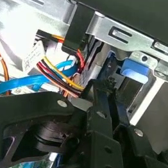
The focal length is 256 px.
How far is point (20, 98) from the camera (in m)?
0.103
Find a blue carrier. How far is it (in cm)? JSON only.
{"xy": [136, 66], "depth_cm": 15.0}
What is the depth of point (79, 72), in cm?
22.3
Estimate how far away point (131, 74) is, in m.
0.151
